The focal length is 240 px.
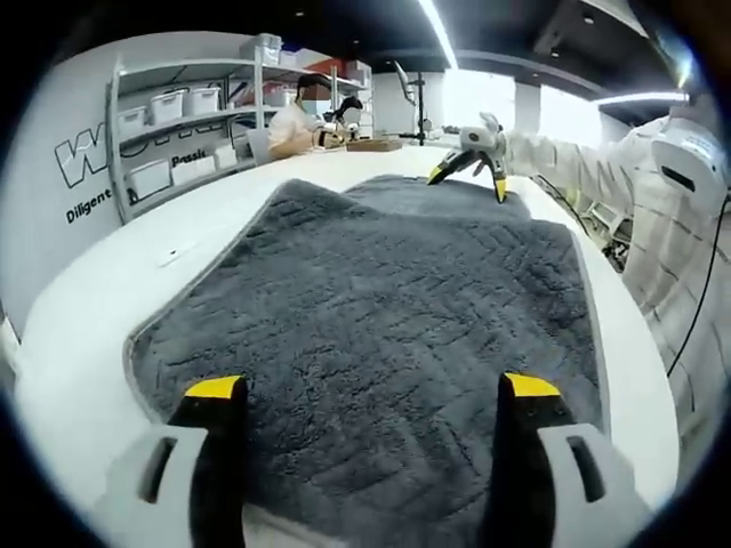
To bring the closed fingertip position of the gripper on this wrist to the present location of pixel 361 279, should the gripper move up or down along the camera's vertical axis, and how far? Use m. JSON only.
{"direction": "up", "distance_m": 0.046}

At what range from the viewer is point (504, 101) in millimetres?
3788

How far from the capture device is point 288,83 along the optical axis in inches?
100.76

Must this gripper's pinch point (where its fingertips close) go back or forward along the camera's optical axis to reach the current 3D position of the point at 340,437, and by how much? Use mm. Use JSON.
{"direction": "back", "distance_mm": 36}

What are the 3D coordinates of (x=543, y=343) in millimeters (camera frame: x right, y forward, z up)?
(115, 126, -46)

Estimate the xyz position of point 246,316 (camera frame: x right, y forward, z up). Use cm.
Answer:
(-8.7, 15.1, -3.0)

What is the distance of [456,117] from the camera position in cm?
452.9

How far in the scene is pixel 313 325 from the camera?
0.147 meters

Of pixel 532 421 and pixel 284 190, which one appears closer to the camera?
pixel 532 421

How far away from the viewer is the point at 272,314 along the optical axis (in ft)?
0.507

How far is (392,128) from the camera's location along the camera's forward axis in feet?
16.649

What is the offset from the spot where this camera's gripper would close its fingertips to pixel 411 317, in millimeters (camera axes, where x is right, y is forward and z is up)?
(29, 30, 22)

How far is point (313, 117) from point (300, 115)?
0.099 meters

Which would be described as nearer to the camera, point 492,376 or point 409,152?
point 492,376

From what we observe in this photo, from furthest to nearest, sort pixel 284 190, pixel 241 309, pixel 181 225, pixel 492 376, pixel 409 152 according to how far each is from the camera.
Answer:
pixel 409 152 → pixel 181 225 → pixel 284 190 → pixel 241 309 → pixel 492 376

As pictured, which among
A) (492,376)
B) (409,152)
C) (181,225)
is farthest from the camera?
(409,152)

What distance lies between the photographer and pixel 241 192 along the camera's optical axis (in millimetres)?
516

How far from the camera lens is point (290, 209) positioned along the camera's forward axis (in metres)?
0.250

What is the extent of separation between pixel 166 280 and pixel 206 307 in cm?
11.0

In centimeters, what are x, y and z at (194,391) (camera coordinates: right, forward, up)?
(-7.8, 7.6, -5.2)

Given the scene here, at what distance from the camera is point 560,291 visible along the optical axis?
150 millimetres

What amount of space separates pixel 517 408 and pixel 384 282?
133 mm

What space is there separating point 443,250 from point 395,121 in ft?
19.675

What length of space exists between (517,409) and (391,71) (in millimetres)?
6592

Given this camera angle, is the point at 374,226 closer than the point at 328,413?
No

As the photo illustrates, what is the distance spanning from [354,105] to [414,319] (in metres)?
2.244

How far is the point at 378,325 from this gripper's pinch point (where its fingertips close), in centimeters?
3.1
